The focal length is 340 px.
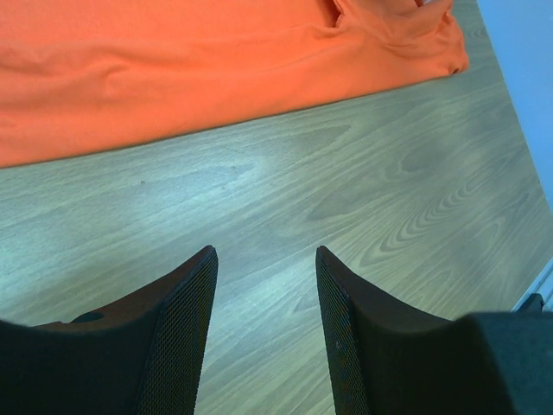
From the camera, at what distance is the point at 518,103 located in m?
0.615

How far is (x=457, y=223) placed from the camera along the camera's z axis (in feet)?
1.494

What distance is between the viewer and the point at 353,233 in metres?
0.350

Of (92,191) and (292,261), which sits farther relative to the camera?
(292,261)

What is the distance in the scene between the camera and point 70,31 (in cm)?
23.3

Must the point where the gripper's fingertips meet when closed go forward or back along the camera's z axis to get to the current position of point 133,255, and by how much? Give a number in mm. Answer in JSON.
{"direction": "forward", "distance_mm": 85}

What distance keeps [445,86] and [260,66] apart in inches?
12.81

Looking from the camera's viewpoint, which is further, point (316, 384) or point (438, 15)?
point (438, 15)

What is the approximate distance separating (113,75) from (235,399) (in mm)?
255

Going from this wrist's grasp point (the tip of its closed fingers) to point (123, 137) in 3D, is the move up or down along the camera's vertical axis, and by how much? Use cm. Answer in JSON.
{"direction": "up", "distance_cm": 6.9}

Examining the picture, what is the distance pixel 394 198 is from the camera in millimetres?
393

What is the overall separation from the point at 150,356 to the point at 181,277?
3.4cm

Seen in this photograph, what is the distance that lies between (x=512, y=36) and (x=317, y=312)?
2.032 ft

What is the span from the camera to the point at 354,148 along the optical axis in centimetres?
37.1

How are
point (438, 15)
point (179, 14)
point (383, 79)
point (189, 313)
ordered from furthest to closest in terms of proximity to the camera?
1. point (438, 15)
2. point (383, 79)
3. point (179, 14)
4. point (189, 313)

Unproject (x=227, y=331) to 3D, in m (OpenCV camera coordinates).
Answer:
(-0.040, 0.092, 0.262)

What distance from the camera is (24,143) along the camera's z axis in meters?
0.207

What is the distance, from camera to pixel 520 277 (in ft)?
1.730

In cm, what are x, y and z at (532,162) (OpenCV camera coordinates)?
(47.4, -9.4, 62.5)

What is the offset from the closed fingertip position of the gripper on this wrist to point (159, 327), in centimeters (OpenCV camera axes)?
(-2.1, 1.0, -7.3)

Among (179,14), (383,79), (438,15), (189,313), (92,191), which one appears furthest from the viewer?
(438,15)

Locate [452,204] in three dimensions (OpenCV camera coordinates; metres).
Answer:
(0.235, -0.011, 0.456)

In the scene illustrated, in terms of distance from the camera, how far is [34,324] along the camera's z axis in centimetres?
19.9

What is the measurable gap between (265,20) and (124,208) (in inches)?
9.00

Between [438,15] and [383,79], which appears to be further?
[438,15]

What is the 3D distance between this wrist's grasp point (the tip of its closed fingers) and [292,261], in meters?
0.158

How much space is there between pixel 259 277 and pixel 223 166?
98mm
